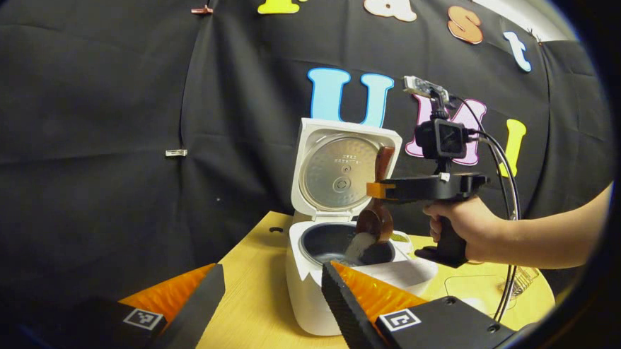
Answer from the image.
The camera is separated from point (410,16) by 0.691 m.
The camera is separated from point (369,99) by 0.817 m.
The camera is separated from point (88,194) by 0.417 m.
The camera is separated from point (124,56) by 0.433 m.
The camera is separated from point (223,304) by 0.375 m.
The camera is separated from point (268,8) by 0.728 m.
The distance of point (124,56) from point (410,16) is about 1.136 m.
Relative to the camera, point (112,178) sits at a depth of 0.511 m.
